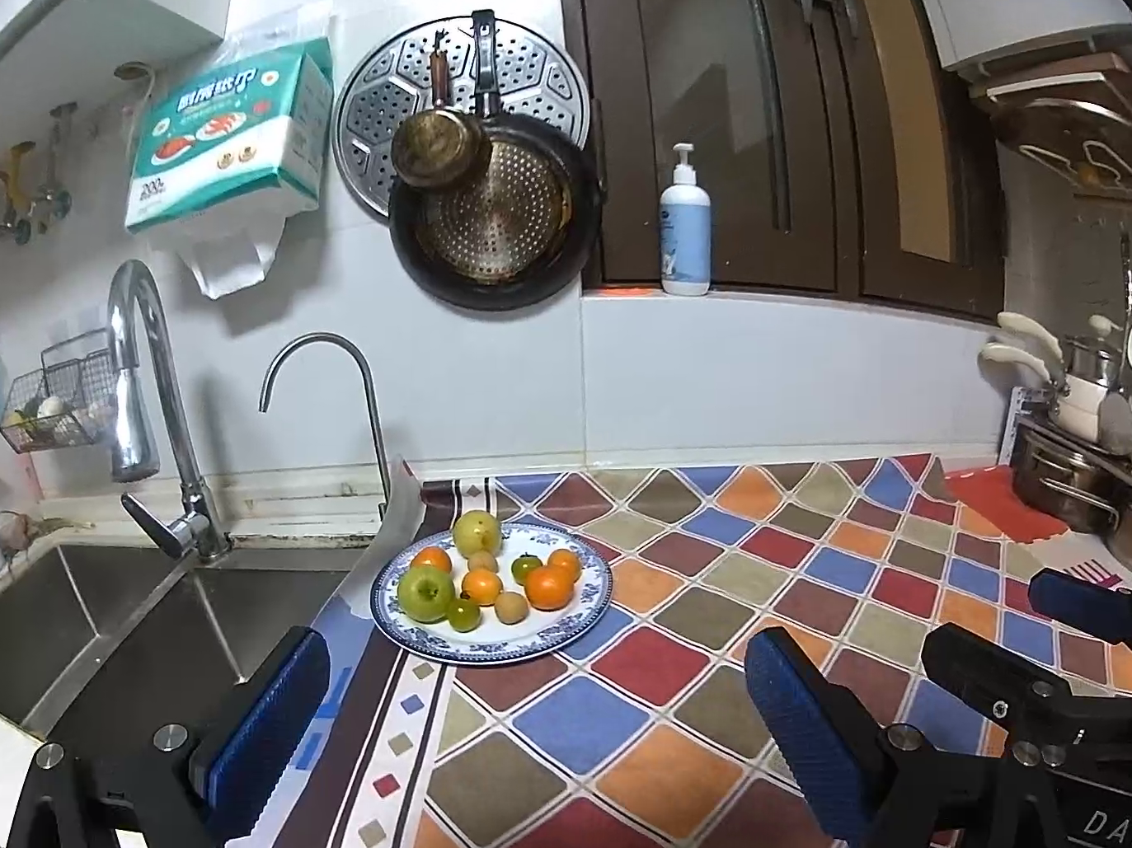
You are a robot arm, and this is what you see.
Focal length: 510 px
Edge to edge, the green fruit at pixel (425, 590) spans 2 inches.
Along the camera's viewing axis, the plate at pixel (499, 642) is 15 inches out.
